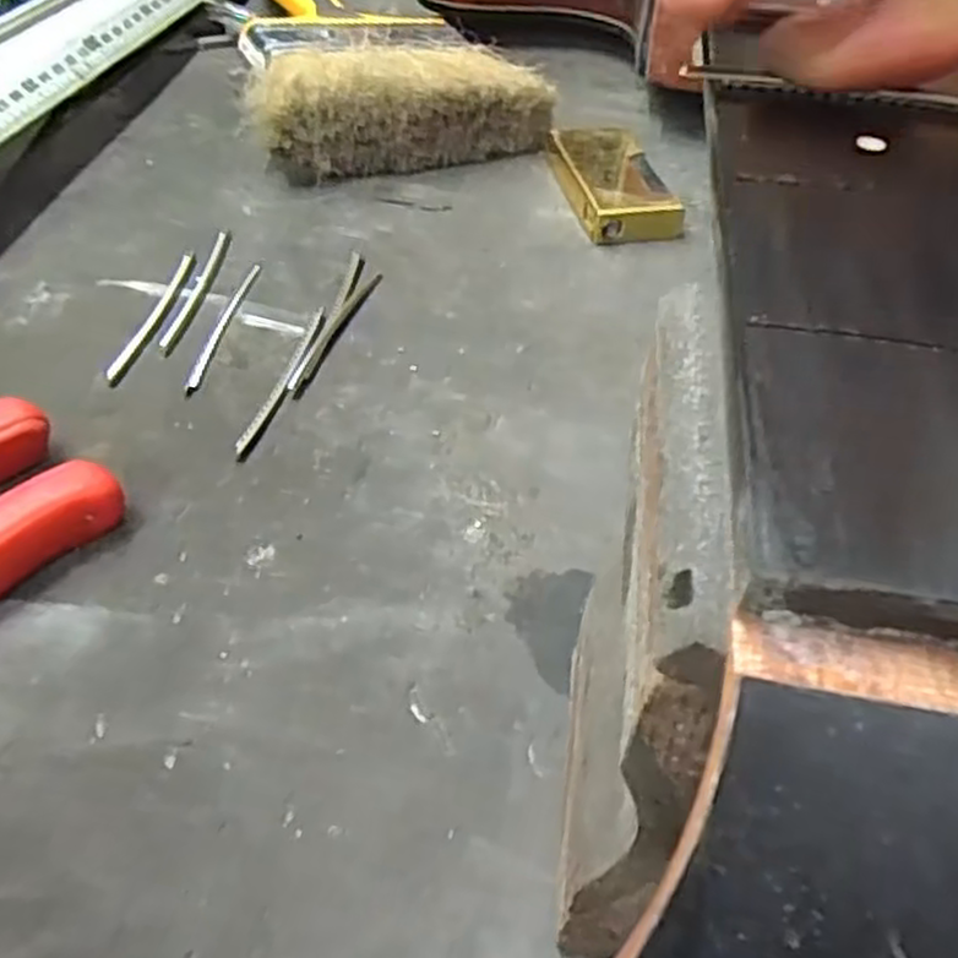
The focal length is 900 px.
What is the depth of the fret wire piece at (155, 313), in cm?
28.8
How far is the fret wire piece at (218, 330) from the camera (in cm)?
28.5
